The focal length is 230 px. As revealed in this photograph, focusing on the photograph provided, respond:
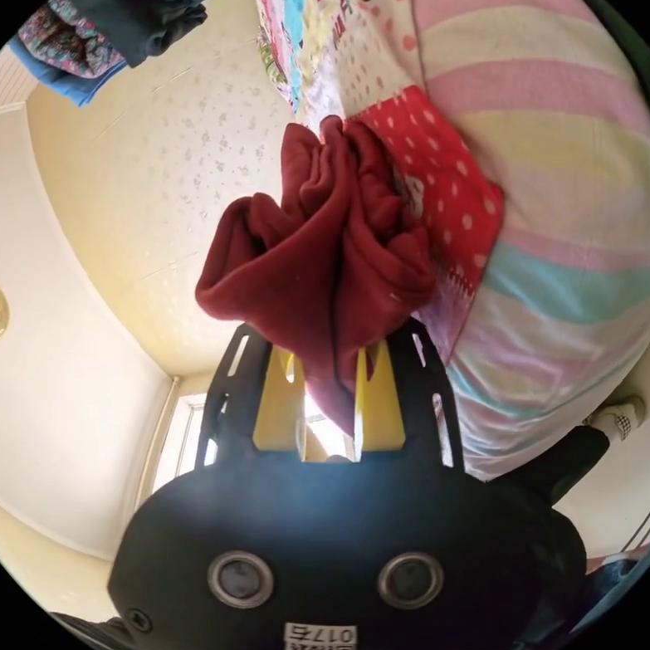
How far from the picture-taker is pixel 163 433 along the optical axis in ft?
7.69

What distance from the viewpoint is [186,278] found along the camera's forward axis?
6.283 ft

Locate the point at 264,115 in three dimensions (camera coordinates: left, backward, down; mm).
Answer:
(419, -1153, -1412)

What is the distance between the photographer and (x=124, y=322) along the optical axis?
2.18 m

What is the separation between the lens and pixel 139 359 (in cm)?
239.5

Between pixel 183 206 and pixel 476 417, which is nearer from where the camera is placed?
pixel 476 417

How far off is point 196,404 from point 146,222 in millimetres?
2391

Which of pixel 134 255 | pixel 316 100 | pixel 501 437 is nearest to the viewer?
pixel 501 437

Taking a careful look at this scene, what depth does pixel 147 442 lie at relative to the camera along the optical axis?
2194 mm

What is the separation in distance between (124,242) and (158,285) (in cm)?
54.1

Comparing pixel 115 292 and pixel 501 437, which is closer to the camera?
pixel 501 437

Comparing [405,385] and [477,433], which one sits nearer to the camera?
[405,385]

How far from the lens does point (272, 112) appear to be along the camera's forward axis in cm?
114.4

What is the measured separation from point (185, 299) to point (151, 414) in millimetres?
1687

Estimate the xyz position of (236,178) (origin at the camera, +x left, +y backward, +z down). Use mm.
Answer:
(660, -1429, -1062)

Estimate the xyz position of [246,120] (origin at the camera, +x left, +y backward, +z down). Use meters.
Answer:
(0.544, -1.161, -1.389)

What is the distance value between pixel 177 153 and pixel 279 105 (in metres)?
0.84

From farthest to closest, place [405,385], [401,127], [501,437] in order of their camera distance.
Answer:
[501,437], [401,127], [405,385]

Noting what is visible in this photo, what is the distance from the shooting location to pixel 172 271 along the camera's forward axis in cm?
184.9

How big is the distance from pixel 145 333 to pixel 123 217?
1.40 meters

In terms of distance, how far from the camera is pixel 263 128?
1.21m

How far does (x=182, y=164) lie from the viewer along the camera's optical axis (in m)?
1.29

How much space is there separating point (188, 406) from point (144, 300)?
160.0 centimetres
